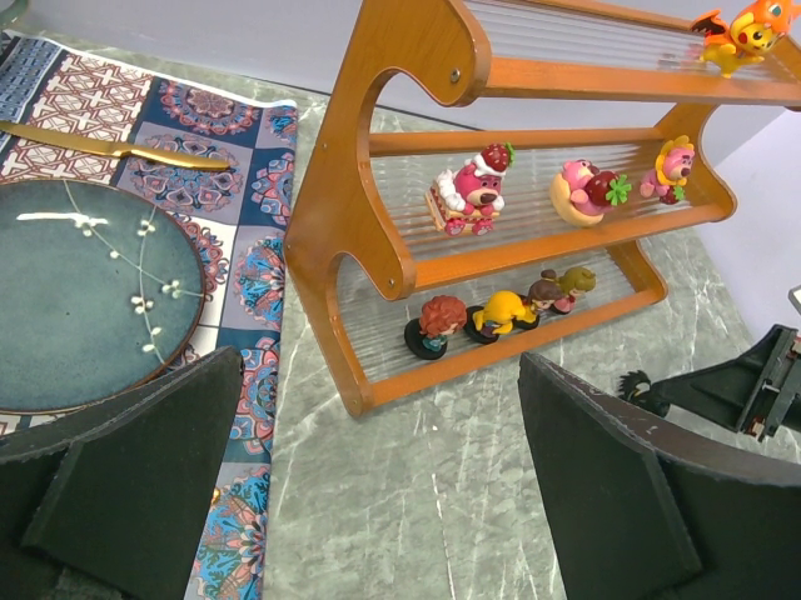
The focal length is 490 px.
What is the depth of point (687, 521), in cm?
6.2
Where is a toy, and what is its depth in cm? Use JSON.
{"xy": [463, 199], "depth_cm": 36.0}
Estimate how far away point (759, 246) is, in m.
0.809
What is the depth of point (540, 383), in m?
0.126
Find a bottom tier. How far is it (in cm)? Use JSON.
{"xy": [630, 286], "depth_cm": 70.1}
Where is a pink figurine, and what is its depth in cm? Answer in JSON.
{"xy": [666, 180], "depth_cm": 51.5}
